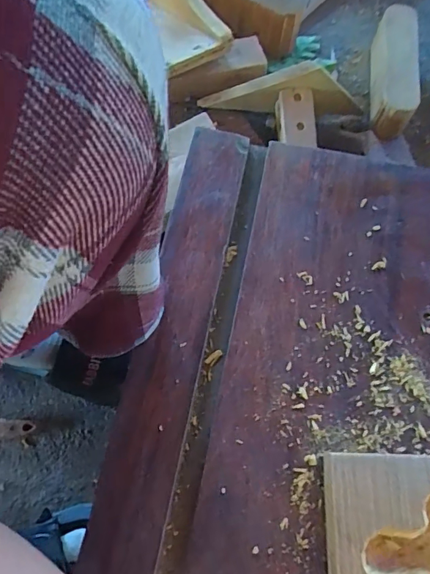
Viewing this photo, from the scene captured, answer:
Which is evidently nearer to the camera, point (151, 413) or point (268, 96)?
point (151, 413)

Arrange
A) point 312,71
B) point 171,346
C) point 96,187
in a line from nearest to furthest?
point 96,187 → point 171,346 → point 312,71

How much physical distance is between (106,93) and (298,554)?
321mm

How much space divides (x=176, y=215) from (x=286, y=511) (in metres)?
0.251

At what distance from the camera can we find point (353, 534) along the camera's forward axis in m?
0.293

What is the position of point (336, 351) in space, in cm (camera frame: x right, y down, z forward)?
(9.8, 5.2, 35.5)

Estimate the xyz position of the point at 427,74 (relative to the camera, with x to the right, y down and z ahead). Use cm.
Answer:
(32.6, -32.6, 67.8)

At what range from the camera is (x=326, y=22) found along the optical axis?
0.722m

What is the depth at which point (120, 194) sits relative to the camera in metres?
0.125

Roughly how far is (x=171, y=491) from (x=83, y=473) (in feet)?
0.684

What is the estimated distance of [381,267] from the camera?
0.380m

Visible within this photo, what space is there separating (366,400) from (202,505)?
0.147 m

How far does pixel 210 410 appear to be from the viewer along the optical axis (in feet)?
1.129

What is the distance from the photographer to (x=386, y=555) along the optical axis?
302 millimetres

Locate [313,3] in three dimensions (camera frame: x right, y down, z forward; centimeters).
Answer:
(16.4, -47.2, 73.6)

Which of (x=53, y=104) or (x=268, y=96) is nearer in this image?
(x=53, y=104)

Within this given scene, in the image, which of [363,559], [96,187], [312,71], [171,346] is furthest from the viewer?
[312,71]

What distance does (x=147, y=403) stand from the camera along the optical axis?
1.104 feet

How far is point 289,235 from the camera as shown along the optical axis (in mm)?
391

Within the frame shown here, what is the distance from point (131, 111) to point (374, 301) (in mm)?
307

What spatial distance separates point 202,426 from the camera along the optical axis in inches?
13.55

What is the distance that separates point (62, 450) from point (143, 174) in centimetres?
45.3

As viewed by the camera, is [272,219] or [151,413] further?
[272,219]
